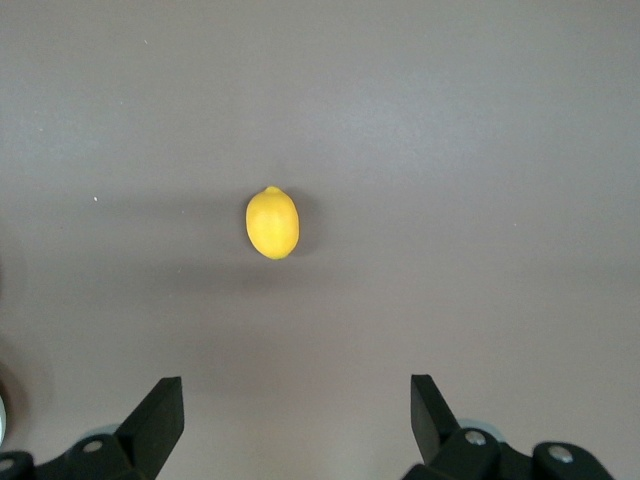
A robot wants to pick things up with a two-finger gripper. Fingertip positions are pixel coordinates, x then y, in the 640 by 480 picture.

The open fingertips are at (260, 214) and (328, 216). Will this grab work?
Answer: No

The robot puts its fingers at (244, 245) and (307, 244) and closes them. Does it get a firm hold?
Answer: Yes

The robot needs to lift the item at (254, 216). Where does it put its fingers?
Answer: [[240, 221], [307, 222]]

